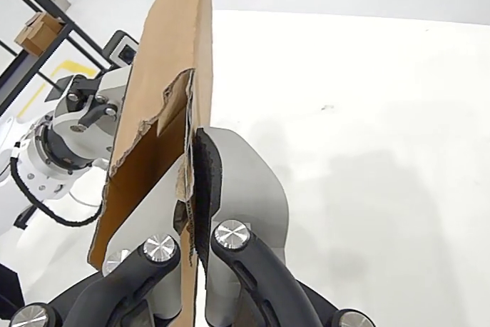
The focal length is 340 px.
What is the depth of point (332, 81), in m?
0.391
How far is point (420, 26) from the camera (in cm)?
35.5
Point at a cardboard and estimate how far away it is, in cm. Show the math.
Location: (41, 28)
Edge pixels: (26, 50), (51, 16)
Apparent span = sqrt((51 - 26)**2 + (50 - 16)**2) = 42 px
Actual span ~ 16.2 cm
Distance = focal length * actual span / apparent span = 340 * 16.2 / 42 = 131.1 cm
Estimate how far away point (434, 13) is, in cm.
110.7
